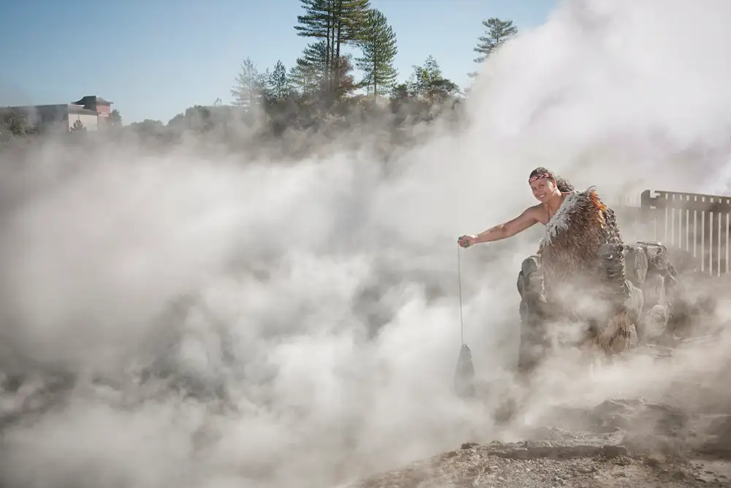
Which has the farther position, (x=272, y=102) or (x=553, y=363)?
(x=272, y=102)

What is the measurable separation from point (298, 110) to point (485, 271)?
21213mm

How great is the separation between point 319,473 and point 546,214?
115 inches

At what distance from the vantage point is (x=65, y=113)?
23.0 feet

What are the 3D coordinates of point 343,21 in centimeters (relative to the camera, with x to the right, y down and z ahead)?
(-114, -1135, 2947)

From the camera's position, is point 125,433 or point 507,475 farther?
point 125,433

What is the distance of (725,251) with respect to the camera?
7828mm

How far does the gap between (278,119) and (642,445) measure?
70.6 feet

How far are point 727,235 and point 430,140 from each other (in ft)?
17.1

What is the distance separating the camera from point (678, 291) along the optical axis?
654 centimetres

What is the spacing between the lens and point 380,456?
5.06m

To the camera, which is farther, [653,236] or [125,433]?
[653,236]

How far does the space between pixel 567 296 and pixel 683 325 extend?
2.81 meters

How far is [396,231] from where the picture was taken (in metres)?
9.48

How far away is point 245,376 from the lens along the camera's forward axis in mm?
6496

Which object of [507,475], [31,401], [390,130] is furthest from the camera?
[390,130]

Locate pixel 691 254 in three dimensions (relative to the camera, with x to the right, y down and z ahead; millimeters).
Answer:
(4278, 144, 7578)

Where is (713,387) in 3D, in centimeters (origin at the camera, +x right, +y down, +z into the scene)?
(248, 102, 411)

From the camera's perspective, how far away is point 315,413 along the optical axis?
5801 mm

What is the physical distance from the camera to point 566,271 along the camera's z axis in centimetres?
432

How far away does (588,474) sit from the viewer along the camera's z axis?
3064 millimetres

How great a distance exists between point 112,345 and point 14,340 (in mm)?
1039

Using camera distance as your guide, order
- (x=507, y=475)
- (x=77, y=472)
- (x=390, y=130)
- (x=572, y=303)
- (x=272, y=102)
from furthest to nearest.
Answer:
(x=272, y=102)
(x=390, y=130)
(x=77, y=472)
(x=572, y=303)
(x=507, y=475)
